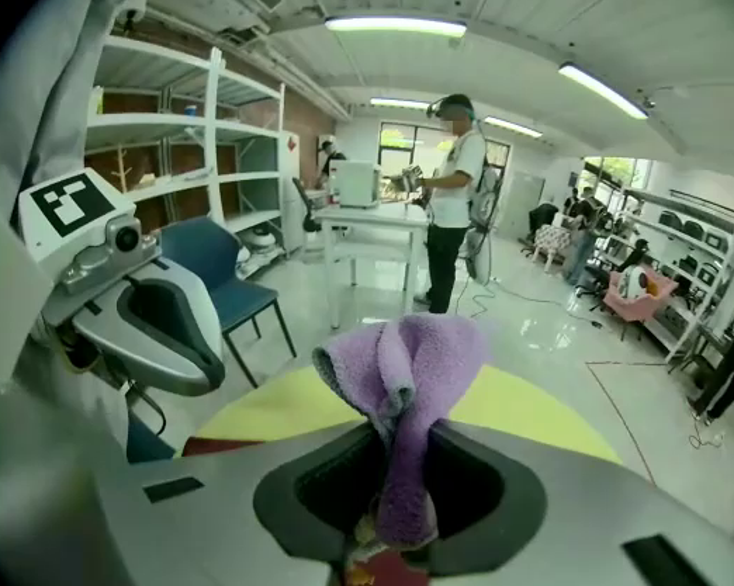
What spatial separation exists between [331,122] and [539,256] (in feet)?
18.912

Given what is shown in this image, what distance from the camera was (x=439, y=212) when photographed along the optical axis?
4.371 ft

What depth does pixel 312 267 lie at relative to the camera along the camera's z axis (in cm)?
245.5

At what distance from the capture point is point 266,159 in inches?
92.35

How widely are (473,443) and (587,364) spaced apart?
7.417ft

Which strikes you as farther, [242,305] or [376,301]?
[376,301]

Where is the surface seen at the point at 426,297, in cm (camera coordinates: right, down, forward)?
(53.8, 3.4, 185.2)

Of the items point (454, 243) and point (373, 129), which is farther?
point (373, 129)

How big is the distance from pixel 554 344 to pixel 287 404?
2.169 m

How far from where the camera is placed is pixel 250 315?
95.4 cm

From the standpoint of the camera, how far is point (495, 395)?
25.5cm

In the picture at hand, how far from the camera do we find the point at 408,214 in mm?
1311

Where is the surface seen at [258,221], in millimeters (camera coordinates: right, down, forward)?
(-1169, -768, 2157)

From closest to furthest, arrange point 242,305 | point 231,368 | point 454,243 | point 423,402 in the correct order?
point 423,402
point 242,305
point 231,368
point 454,243

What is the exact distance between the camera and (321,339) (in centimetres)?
145.5

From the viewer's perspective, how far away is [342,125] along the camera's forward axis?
15.929 ft

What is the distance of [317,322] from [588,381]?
225.9 cm
